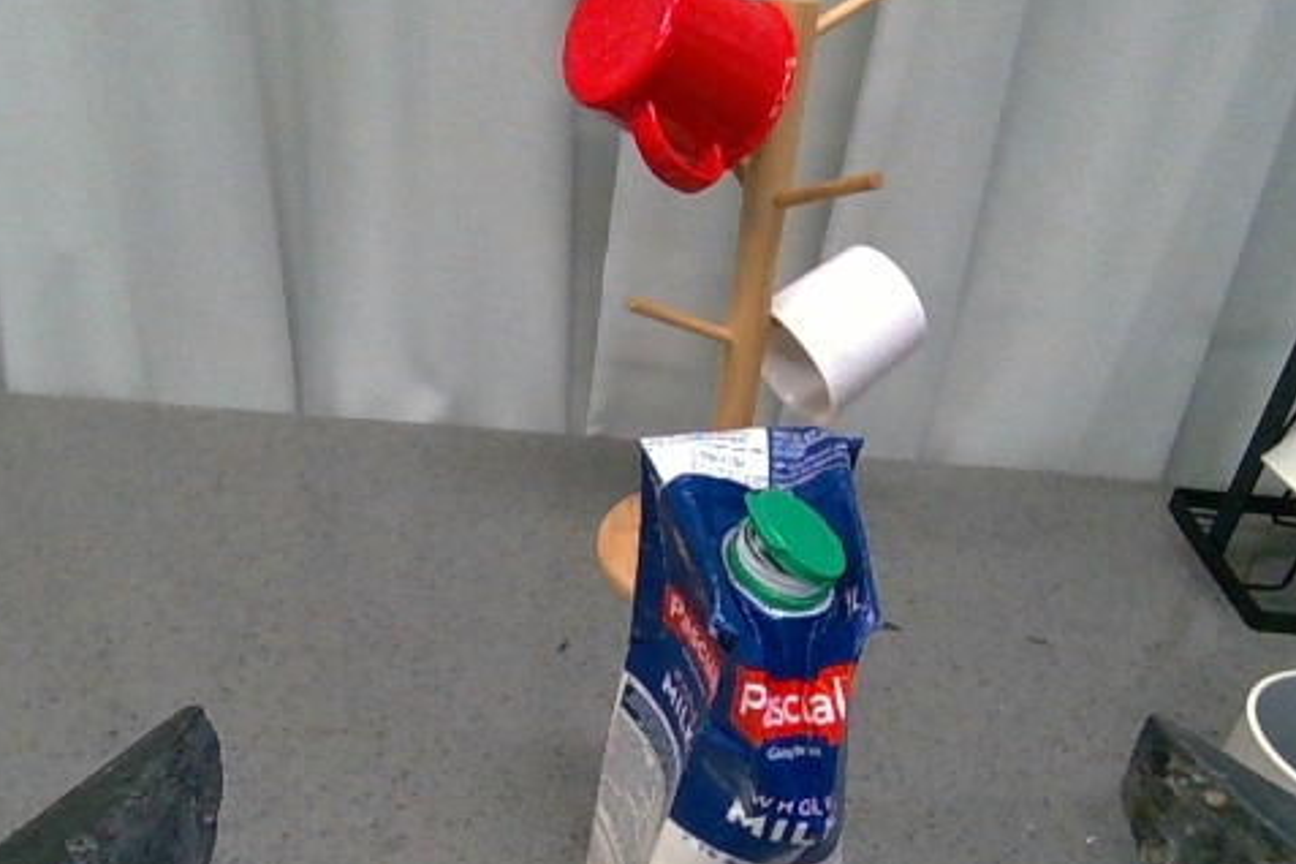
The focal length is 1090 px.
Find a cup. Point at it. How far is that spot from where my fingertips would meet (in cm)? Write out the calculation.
Where the fingertips would meet: at (674, 750), depth ≈ 10.2 cm
Cup: at (677, 52), depth ≈ 40.9 cm
Ahead = object depth - fingertip depth = 40.9 - 10.2 = 30.7 cm
Right of the fingertips ≈ 3.3 cm
Down from the fingertips ≈ -20.7 cm
Distance = sqrt(ahead^2 + right^2 + down^2) = sqrt(30.7^2 + 3.3^2 + (-20.7)^2) = 37.2 cm
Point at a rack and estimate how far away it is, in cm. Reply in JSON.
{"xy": [1237, 528], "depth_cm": 66.8}
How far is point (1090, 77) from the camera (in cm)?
59.6
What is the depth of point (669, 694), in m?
0.344
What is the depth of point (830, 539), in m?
0.293
